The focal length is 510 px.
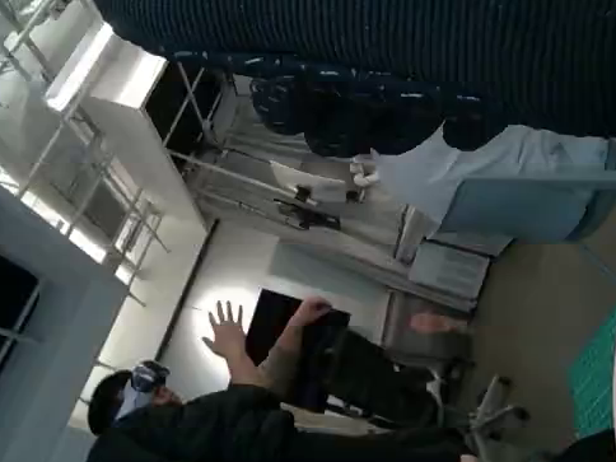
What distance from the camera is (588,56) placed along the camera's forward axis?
0.07 metres

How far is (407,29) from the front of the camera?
8.5cm

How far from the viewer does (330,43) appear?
0.09 m

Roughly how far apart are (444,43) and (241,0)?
0.128 ft

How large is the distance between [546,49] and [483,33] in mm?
10

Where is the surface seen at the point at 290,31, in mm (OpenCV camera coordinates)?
(-3, -37, 93)

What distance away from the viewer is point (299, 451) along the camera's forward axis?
846 millimetres

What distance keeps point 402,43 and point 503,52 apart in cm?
1.7

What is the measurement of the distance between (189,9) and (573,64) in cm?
7.0

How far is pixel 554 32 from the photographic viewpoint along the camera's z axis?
7.6 centimetres

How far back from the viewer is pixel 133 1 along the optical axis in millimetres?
102

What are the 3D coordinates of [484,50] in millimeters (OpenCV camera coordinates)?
(29, -30, 82)

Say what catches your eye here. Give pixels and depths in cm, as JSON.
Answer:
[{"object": "seated person", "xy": [227, 439], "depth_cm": 85.3}]

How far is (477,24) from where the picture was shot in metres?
0.08

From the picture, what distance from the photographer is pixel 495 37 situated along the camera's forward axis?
0.264 ft
